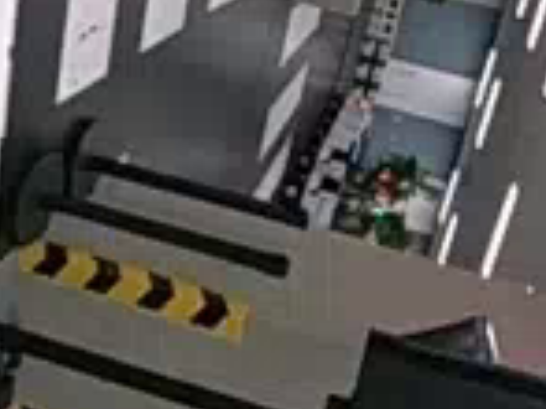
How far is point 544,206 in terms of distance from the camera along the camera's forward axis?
7.506 meters

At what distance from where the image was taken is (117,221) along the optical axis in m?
2.641

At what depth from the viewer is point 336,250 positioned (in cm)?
327.5

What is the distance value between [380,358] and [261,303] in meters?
1.032

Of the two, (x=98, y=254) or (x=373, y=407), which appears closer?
(x=373, y=407)

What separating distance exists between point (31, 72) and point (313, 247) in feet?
4.359

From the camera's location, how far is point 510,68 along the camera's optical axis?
1202.5cm

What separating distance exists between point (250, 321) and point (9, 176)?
91.5cm

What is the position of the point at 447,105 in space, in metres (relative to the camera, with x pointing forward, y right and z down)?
(16.391, 3.605, -2.043)

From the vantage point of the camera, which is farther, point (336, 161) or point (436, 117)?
point (436, 117)

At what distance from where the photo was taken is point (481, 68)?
15.909 m

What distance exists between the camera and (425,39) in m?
16.138

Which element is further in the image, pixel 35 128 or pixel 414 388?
pixel 35 128

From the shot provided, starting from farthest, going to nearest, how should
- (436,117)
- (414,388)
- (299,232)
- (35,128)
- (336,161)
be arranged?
(436,117) > (336,161) > (299,232) > (35,128) > (414,388)

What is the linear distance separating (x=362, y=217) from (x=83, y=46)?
30.789ft

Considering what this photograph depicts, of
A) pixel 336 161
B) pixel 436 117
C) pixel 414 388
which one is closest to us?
pixel 414 388

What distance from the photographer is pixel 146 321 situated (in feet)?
9.250

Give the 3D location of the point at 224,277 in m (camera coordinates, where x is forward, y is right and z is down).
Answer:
(2.945, -0.169, 0.252)

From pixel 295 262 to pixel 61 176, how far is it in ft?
3.034

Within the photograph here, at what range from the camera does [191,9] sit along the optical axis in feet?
12.837

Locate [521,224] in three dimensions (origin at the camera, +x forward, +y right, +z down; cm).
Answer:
(825.1, 255.4, 19.9)

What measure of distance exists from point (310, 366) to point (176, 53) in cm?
177.9

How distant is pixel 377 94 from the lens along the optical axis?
16713 millimetres
